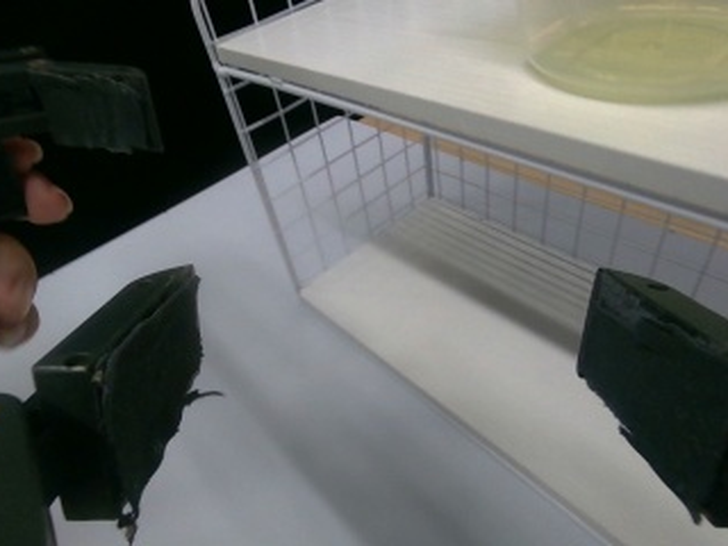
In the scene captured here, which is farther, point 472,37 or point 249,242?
point 249,242

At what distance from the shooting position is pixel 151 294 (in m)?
0.076

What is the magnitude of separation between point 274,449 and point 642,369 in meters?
0.259

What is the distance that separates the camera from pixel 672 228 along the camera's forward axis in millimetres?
384

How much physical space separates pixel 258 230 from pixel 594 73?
0.369m

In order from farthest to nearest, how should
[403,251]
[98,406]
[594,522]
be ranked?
[403,251] → [594,522] → [98,406]

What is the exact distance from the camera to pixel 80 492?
0.208 feet

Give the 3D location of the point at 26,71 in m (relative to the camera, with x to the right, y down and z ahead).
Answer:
(-0.100, -0.060, 0.141)

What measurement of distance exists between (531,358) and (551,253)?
9.8 centimetres

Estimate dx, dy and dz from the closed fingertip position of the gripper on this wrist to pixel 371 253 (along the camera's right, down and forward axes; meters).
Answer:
(0.003, -0.022, 0.288)

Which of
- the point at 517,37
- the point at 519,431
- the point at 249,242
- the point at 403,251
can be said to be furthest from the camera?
the point at 249,242

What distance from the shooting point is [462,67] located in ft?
0.598

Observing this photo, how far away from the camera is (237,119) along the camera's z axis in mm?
293

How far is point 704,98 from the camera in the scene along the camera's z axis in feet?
0.451

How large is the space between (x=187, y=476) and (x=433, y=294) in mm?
201

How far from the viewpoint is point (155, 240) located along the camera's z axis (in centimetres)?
49.0

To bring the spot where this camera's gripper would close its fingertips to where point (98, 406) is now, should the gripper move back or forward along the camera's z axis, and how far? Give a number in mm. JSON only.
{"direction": "back", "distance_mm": 53}

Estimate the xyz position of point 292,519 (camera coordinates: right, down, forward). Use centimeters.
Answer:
(-3.9, 13.5, 26.9)

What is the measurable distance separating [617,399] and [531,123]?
0.283 feet

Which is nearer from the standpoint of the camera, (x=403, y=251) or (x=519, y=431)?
(x=519, y=431)

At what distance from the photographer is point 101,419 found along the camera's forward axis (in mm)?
60

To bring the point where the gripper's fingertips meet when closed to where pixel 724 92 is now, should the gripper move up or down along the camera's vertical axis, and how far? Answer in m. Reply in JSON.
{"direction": "up", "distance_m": 0.055}

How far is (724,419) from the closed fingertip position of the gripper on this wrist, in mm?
65

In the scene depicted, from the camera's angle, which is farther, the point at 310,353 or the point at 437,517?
the point at 310,353

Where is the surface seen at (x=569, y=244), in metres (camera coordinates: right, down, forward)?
(0.156, -0.022, 0.382)

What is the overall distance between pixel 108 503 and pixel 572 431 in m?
0.256

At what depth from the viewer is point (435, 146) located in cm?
53.9
